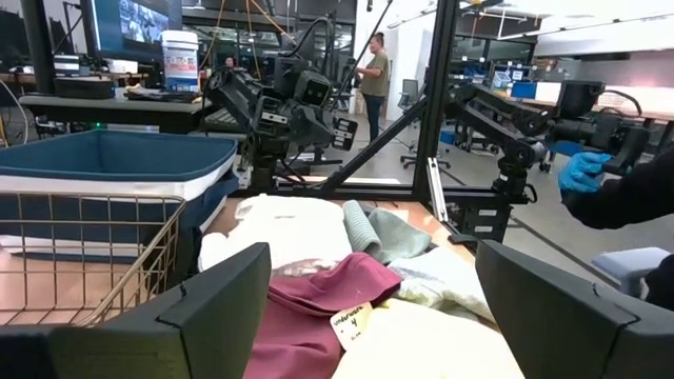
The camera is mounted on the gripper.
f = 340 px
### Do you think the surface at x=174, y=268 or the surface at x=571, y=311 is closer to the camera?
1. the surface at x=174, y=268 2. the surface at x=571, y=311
2

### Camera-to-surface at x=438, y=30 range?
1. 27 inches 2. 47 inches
1

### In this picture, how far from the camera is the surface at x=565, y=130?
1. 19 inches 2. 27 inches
2

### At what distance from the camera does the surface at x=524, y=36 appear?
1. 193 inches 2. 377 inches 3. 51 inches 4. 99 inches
1

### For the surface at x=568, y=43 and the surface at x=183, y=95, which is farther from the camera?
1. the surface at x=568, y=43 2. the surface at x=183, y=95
1

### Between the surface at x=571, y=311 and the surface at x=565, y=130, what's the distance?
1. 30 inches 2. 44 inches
1

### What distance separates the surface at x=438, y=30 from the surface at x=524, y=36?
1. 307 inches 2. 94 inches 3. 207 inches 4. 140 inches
3

